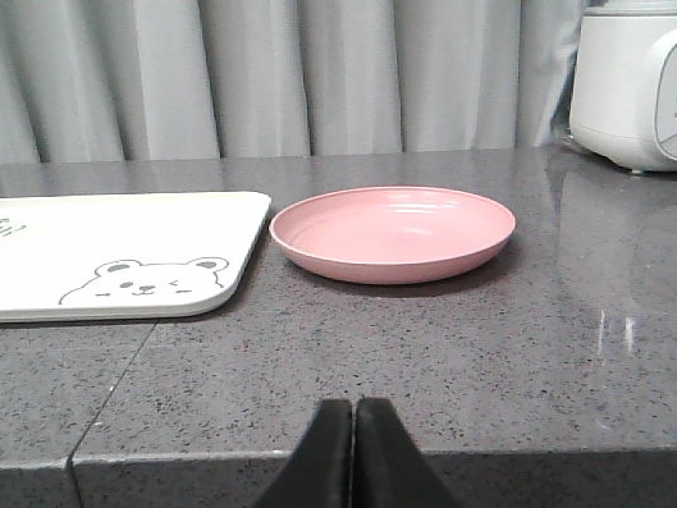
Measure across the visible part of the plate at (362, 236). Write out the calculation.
Actual size ~ 18.8 cm
Edges: (276, 241), (513, 229)
Size in the image = sqrt((513 - 276)**2 + (241 - 229)**2) = 237 px
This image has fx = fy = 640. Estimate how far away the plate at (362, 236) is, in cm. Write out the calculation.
Depth = focal length * actual size / size in the image = 640 * 18.8 / 237 = 50.8 cm
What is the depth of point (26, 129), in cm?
88.7
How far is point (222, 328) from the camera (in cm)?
41.5
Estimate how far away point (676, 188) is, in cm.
66.9
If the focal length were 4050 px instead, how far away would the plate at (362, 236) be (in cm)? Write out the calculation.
Depth = focal length * actual size / size in the image = 4050 * 18.8 / 237 = 321.3 cm
